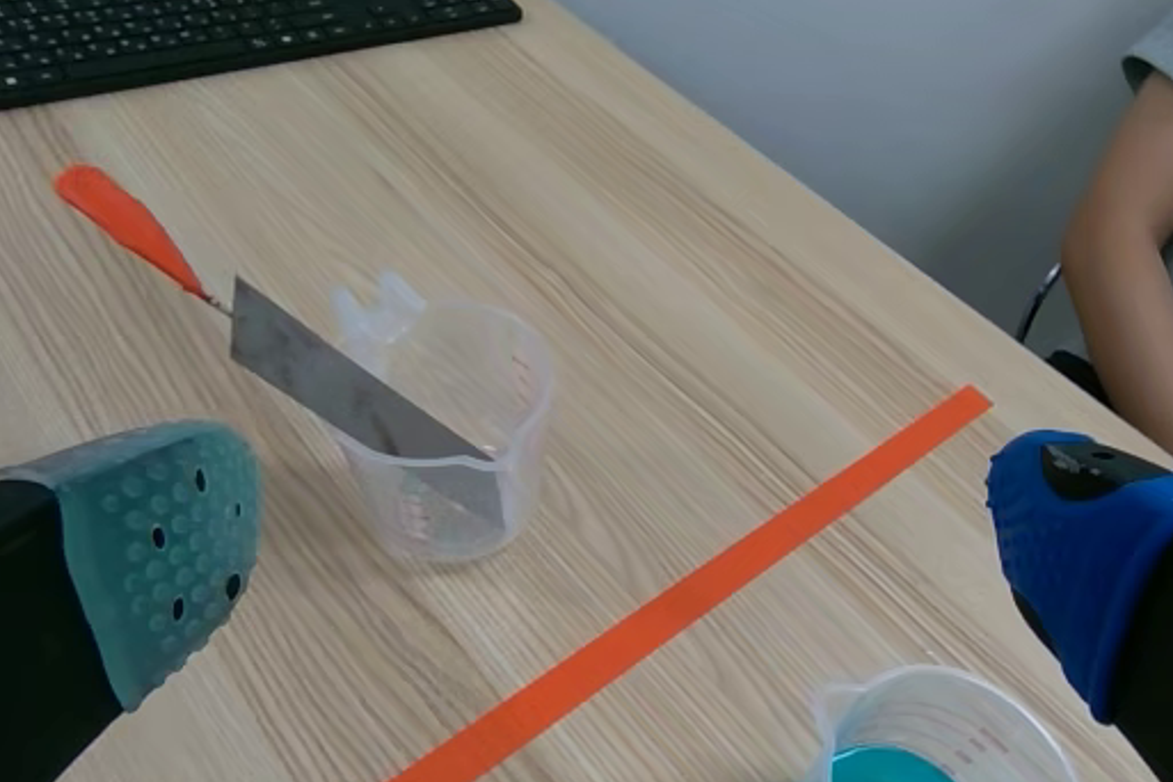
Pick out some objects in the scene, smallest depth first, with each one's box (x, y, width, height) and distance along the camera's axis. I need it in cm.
1. orange handled metal spatula: [55, 165, 446, 359]; 32.0 cm
2. clear plastic measuring cup: [334, 272, 219, 290]; 40.2 cm

